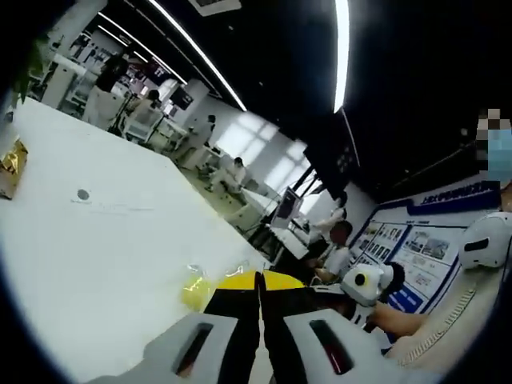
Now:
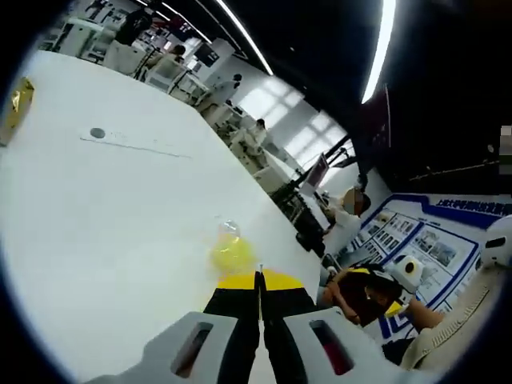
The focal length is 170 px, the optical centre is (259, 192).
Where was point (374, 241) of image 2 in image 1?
[365, 255]
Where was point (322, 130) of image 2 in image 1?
[299, 159]
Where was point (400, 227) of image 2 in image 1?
[389, 235]
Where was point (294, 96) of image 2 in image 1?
[269, 129]
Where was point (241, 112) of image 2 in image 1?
[219, 152]
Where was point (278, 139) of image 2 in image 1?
[258, 174]
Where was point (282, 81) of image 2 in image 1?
[256, 115]
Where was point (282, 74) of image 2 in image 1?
[255, 109]
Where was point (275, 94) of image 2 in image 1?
[250, 130]
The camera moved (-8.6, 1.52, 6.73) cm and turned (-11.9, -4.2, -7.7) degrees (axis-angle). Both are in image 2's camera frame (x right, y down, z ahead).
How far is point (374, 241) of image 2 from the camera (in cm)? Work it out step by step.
Match in image 1: (365, 255)
Lens distortion: too large to triangulate
Depth ≈ 261.6 cm
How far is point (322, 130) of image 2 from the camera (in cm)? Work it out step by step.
Match in image 1: (299, 159)
Lens distortion: too large to triangulate
Depth ≈ 440.2 cm
